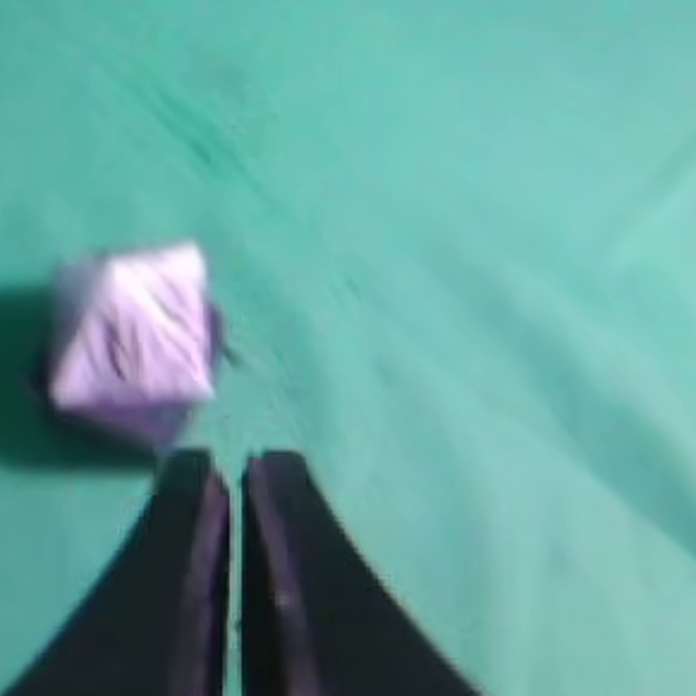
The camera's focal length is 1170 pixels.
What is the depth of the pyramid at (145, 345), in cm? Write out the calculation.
True span: about 6.3 cm
Edge pixels: (53, 334), (217, 354)
Span in the image = sqrt((217 - 53)^2 + (354 - 334)^2) = 165 px
Depth = focal length * true span / span in the image = 1170 * 6.3 / 165 = 44.7 cm
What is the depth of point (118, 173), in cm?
56.5
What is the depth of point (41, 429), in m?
0.51
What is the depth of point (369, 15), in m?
0.60
